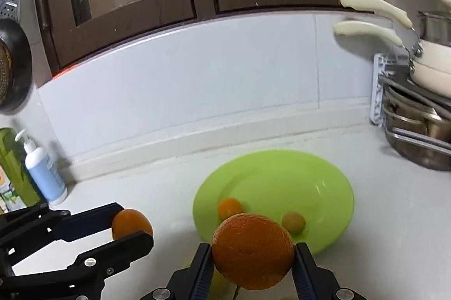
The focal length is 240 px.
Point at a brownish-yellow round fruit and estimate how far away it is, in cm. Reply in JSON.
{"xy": [128, 221], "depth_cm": 14.9}
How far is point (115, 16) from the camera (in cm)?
34.7
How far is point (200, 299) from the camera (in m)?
0.086
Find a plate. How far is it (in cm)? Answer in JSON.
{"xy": [271, 182], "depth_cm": 37.4}
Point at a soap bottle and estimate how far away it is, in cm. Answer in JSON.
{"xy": [54, 193], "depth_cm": 39.9}
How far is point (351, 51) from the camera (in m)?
0.408
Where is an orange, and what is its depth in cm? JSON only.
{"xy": [252, 249], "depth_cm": 10.3}
